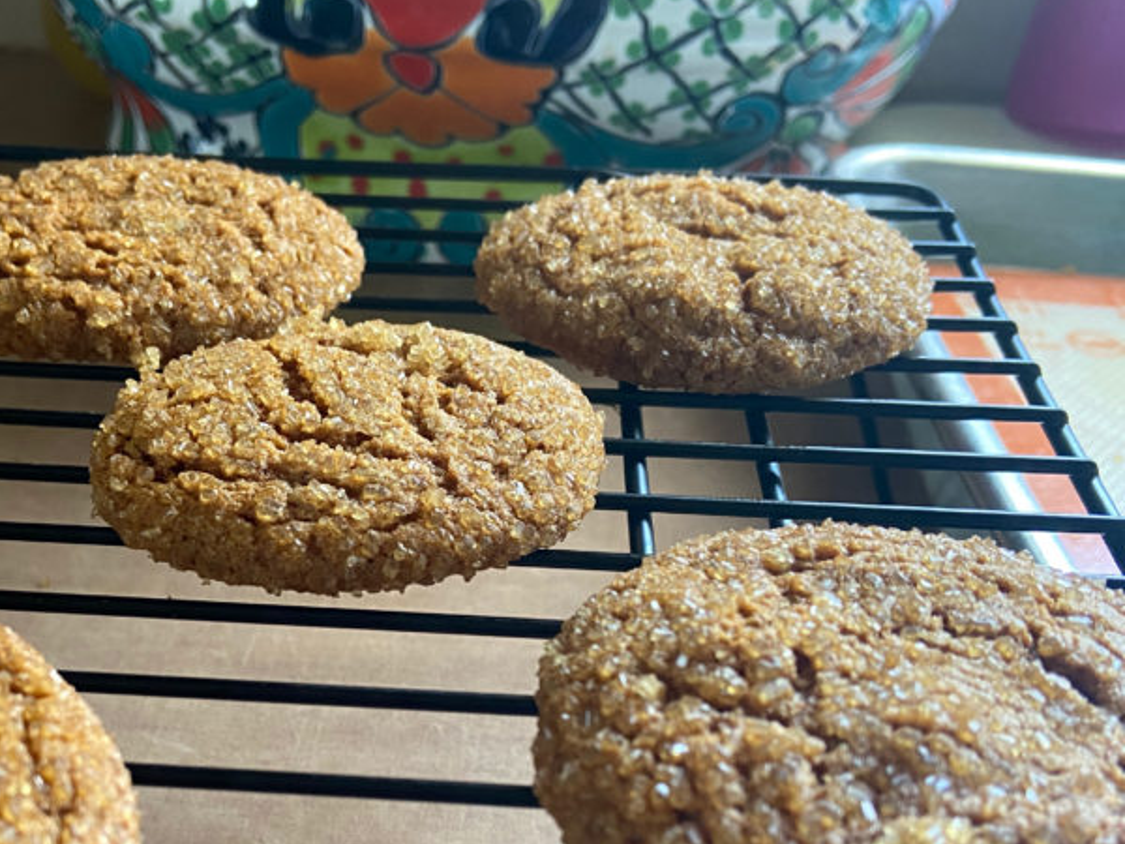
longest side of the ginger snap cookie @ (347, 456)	6.9 cm
